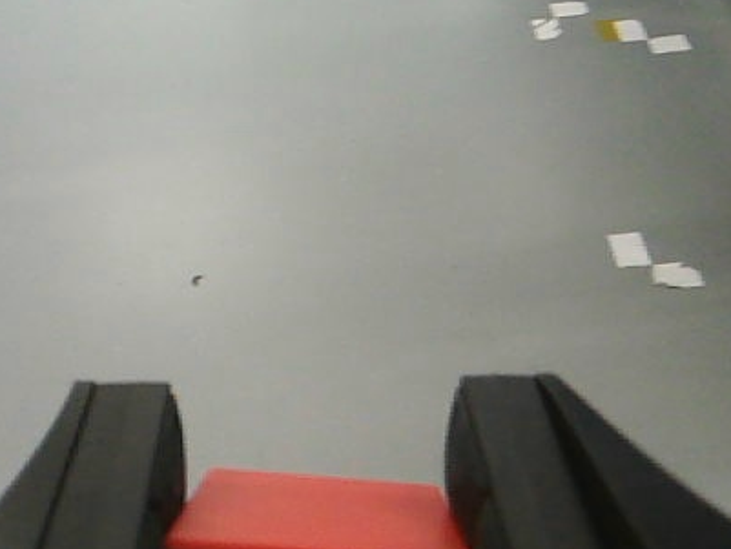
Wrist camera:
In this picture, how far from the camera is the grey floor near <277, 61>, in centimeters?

~178.7 cm.

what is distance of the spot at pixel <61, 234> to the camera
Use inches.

~60.2 in.

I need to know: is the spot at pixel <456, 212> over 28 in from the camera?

Yes.

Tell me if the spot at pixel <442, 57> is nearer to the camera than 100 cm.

No.

